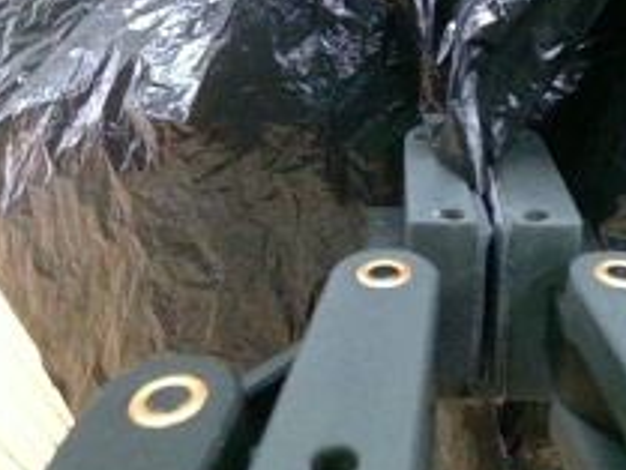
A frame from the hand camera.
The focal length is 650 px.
Question: Report the depth value at point (x=253, y=267).
Answer: ~16 cm

Question: Can you tell how far point (x=369, y=285) is from the camera?
Answer: ~8 cm

Question: How far into the scene is point (x=555, y=127), counting from the camera?
Answer: ~11 cm

Question: Estimate how far from the lens point (x=262, y=19) is.
Answer: ~12 cm

Question: From this vantage point, how far off is point (x=250, y=145)?
Answer: ~13 cm

Question: Using depth, how far is point (x=480, y=172) from point (x=253, y=267)?
Answer: ~8 cm

Question: Is point (x=366, y=133) less than 30 cm out from the lens? (yes/no)
Answer: Yes

Question: Now find how far point (x=366, y=133) is from point (x=555, y=127).
Answer: ~4 cm

